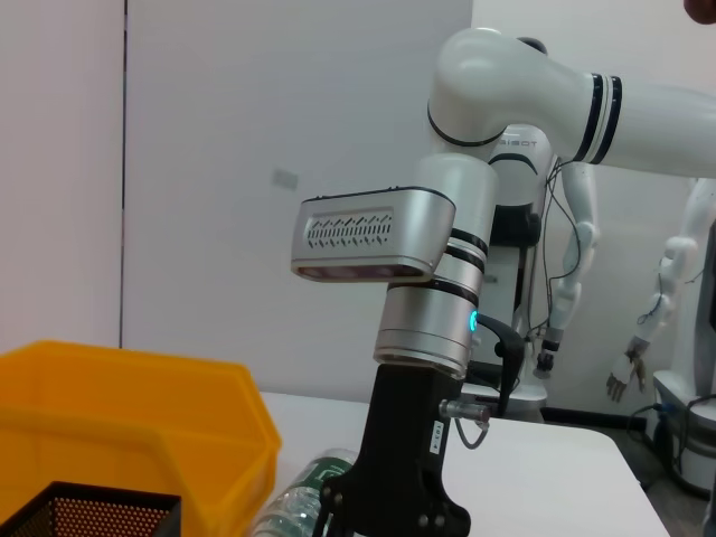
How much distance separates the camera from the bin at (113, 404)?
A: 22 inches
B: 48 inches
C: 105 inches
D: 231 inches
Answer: A
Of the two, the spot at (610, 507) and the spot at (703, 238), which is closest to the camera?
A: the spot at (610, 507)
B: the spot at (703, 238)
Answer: A
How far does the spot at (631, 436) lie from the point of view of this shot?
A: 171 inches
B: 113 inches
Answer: B
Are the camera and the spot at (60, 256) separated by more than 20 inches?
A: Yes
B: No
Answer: A
